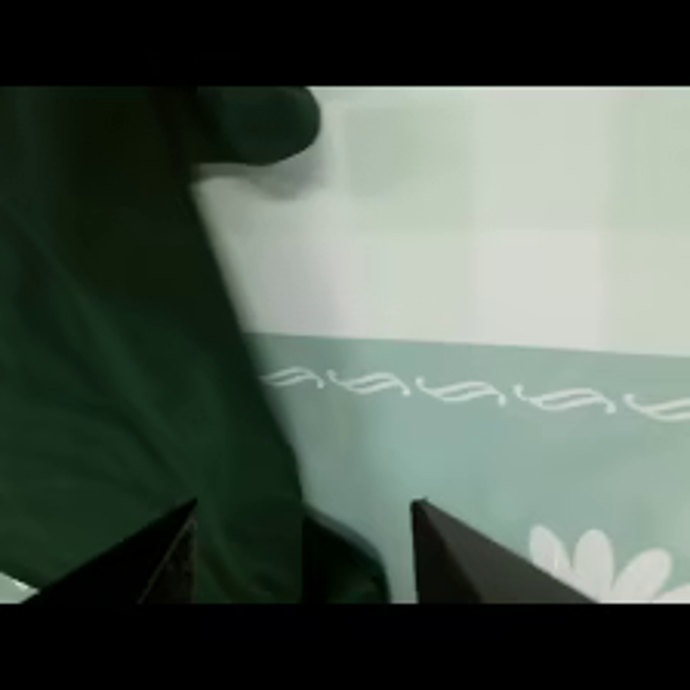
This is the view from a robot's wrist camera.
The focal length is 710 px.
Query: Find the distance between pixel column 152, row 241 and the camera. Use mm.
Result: I'd say 272mm.
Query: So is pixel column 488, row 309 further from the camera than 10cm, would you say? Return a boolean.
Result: True
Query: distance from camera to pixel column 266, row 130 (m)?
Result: It's roughly 0.238m from the lens.
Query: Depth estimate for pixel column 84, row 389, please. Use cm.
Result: Maybe 33.3cm.
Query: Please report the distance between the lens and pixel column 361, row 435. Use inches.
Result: About 11.7in from the camera.
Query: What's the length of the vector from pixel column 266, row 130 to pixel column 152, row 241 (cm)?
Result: The distance is about 6.4cm.
